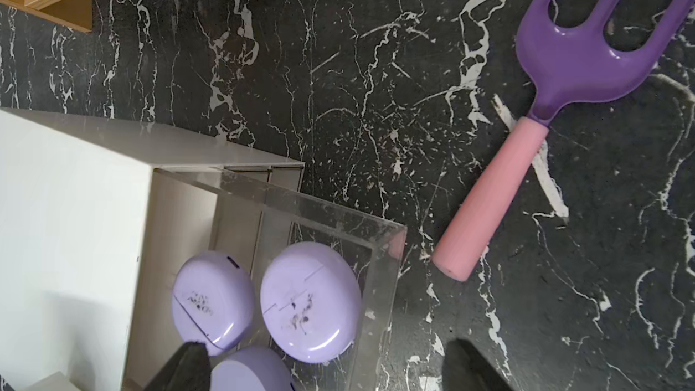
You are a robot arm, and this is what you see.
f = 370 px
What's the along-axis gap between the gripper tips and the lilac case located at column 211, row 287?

Approximately 77 mm.

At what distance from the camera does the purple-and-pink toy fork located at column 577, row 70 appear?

Approximately 214 mm.

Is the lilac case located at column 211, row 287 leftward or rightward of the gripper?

Left, no doubt.

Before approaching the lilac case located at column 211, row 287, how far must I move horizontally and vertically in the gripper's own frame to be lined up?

In gripper coordinates, pointing the fingers straight at the lilac case located at column 211, row 287 calls for a shift of 60 mm left and 57 mm down.

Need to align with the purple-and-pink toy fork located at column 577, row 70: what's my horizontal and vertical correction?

Move 142 mm right and 29 mm up to align with the purple-and-pink toy fork located at column 577, row 70.

